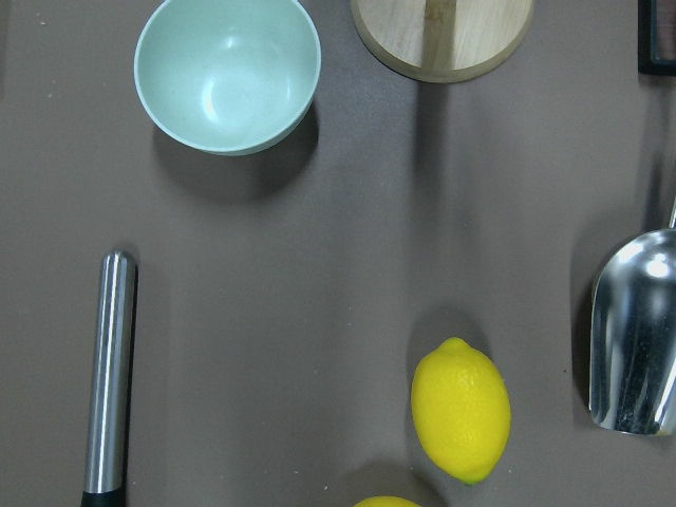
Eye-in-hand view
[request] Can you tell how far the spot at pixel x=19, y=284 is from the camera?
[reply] Its depth is about 38.8cm.
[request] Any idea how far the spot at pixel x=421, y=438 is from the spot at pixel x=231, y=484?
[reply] It comes to 14.9cm.
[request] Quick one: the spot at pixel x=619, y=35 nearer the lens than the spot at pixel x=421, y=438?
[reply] no
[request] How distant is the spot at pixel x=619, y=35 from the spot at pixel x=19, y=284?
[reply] roughly 52.7cm
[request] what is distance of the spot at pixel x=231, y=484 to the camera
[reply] It's roughly 36.2cm from the lens.
